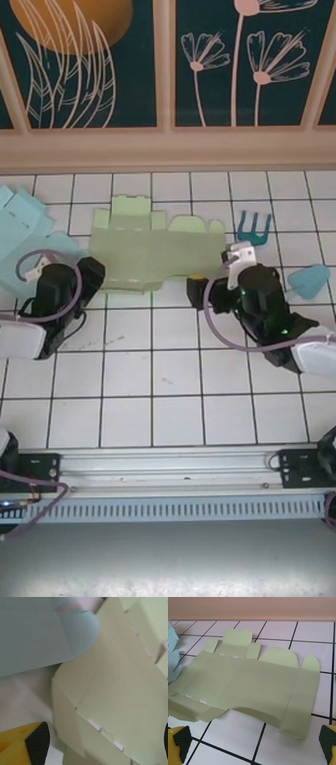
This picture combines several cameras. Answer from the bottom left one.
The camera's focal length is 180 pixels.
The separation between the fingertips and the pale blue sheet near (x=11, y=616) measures 3.8 in.
